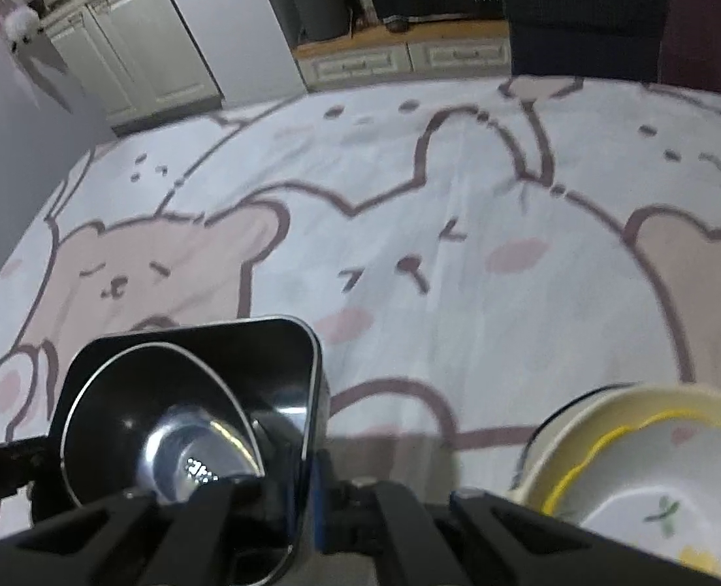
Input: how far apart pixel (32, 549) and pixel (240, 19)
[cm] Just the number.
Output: 224.3
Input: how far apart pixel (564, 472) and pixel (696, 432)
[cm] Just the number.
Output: 7.3
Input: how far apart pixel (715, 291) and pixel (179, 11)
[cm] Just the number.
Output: 226.8
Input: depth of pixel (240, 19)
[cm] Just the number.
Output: 185.9
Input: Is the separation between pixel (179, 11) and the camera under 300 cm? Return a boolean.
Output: true
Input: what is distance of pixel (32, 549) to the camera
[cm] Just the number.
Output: 5.5
